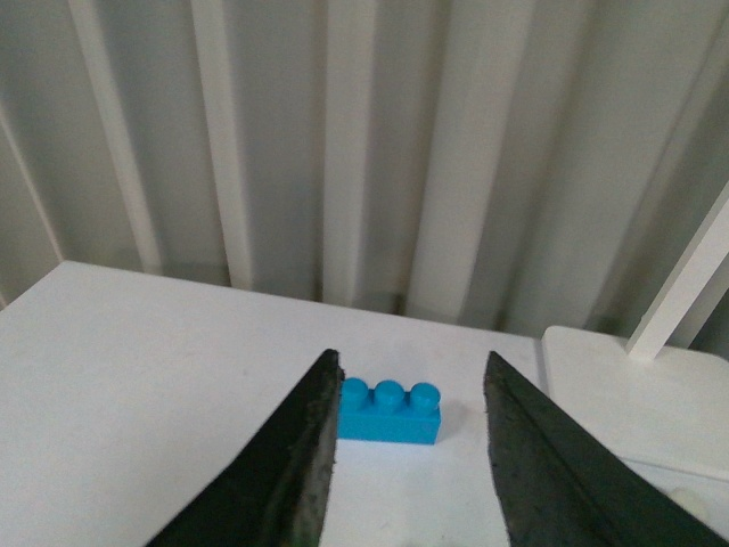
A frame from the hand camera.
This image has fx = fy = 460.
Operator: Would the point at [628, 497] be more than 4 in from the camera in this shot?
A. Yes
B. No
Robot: B
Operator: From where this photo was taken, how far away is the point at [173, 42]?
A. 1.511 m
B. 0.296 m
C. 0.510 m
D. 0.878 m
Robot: C
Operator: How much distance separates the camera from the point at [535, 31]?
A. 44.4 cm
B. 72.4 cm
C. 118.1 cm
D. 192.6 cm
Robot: A
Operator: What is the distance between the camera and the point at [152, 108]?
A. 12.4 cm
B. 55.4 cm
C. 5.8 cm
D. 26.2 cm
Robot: B
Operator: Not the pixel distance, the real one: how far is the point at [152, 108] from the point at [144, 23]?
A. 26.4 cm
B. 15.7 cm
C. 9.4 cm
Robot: C
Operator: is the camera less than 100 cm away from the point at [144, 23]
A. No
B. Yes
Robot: B
